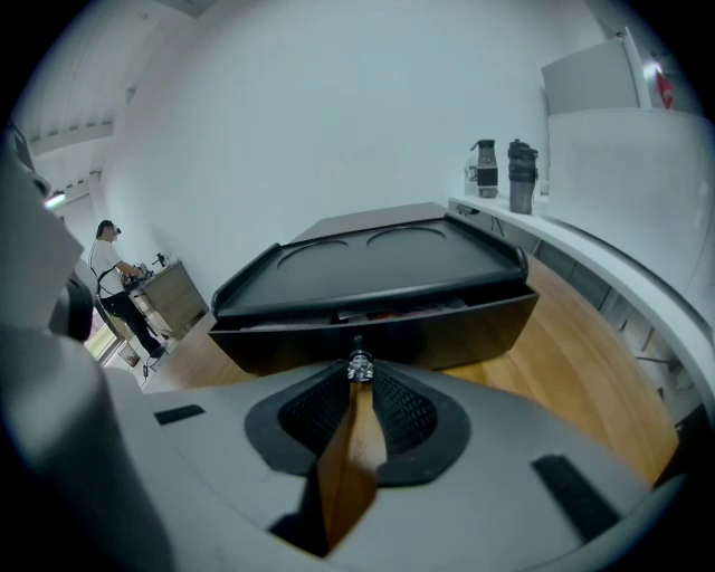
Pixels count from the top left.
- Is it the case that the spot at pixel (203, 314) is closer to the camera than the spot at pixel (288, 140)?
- no
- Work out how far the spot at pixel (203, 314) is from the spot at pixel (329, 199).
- approx. 1821 millimetres
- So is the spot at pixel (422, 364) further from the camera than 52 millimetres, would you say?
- yes
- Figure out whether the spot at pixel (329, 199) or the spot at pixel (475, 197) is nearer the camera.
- the spot at pixel (475, 197)
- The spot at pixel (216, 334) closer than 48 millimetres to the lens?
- no
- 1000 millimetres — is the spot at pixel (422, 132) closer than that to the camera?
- yes
